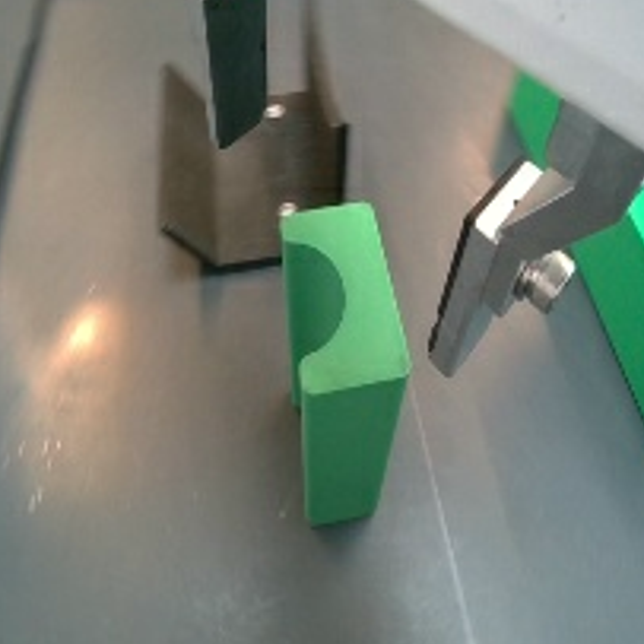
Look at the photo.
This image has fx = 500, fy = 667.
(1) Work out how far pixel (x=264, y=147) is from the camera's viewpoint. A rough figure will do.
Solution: 346mm
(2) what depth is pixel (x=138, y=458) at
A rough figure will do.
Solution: 250mm
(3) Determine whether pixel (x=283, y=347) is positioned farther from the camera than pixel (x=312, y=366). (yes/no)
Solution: Yes
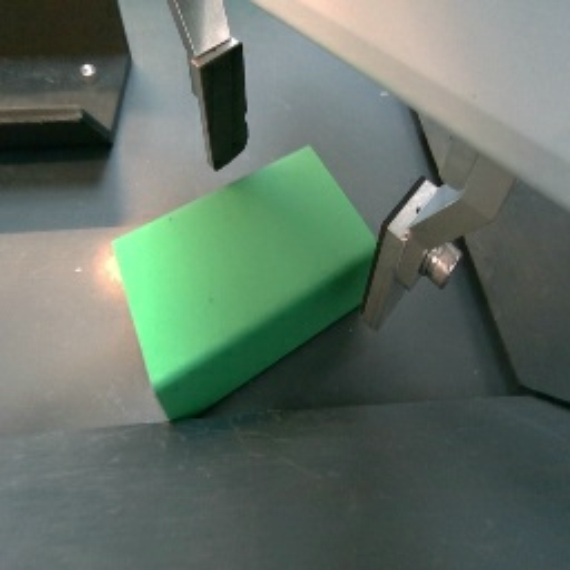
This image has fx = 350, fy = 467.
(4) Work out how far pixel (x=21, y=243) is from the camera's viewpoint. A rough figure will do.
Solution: 189mm
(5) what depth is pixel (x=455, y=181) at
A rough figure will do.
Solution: 96mm
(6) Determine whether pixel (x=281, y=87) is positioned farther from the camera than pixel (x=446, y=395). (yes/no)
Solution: Yes
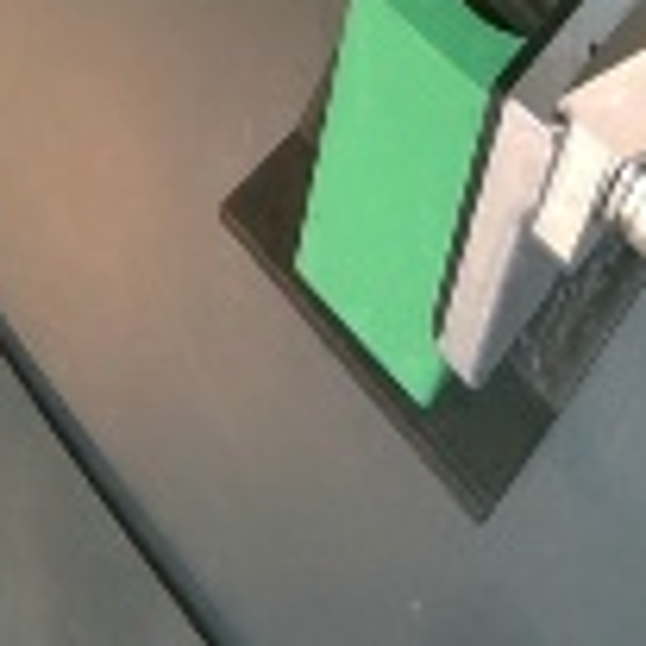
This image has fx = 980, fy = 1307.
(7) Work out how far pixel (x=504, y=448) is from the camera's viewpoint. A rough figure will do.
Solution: 329mm
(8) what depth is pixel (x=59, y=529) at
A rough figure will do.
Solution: 407mm
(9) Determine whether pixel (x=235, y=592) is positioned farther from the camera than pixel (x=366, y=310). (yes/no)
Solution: Yes
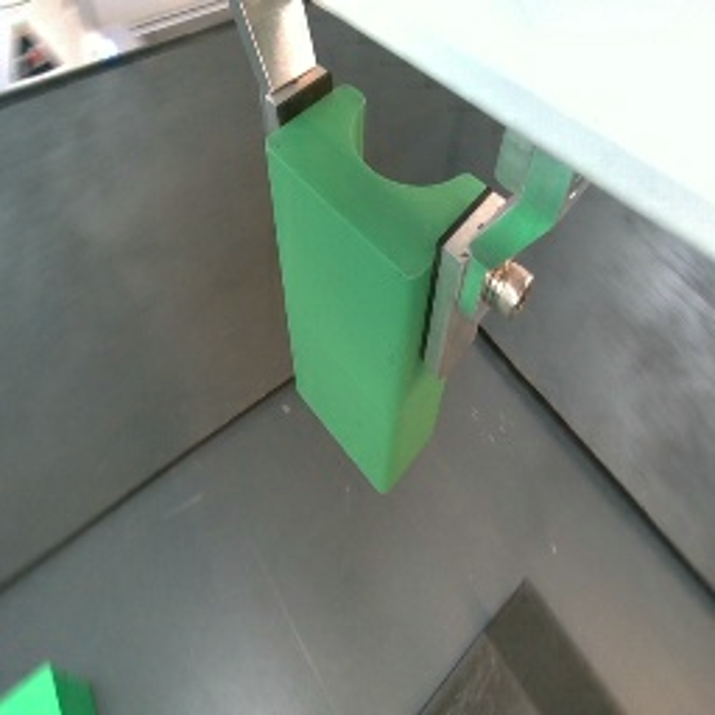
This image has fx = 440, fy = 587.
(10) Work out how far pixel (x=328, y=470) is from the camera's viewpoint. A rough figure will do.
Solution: 347mm
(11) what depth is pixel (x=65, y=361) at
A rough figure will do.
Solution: 295mm
